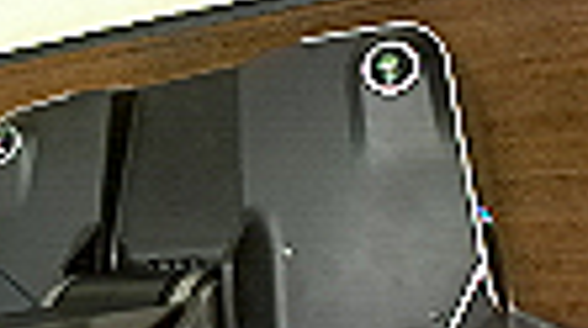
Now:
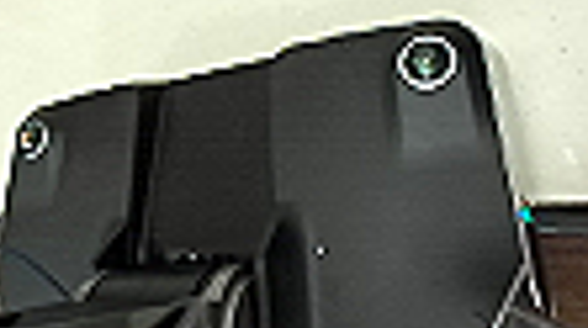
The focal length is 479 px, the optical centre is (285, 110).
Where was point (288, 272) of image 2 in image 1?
[256, 274]
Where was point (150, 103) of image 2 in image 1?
[124, 107]
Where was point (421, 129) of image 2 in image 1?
[385, 133]
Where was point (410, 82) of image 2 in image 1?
[374, 87]
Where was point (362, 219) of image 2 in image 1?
[328, 221]
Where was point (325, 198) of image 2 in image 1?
[293, 201]
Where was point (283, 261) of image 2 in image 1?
[251, 263]
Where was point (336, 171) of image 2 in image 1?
[303, 175]
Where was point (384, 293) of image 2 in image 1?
[348, 293]
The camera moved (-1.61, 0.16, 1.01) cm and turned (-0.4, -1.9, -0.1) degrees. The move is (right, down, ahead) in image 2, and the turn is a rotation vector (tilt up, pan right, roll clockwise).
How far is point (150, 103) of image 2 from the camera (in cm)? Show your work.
In image 1: (124, 107)
Lens distortion: small
Corrected for the turn = (124, 107) rotated by (0.4, 1.9, 0.1) degrees = (141, 103)
Shift in x = 141 − 150 = -9 px, too small to triangulate
Depth ≈ 63.5 cm
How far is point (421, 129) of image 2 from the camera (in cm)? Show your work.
In image 1: (385, 133)
Lens distortion: small
Corrected for the turn = (385, 133) rotated by (0.4, 1.9, 0.1) degrees = (402, 130)
Shift in x = 402 − 421 = -19 px
Pixels from centre = 402 − 285 = 117 px
Depth = (focal length × move right − pixels from centre × move ahead) / shift = (479 × (-1.61) − 117 × 1.01) / (-19) = (-771.19 − 118.17) / (-19) = -889.36 / (-19) = 46.8 cm
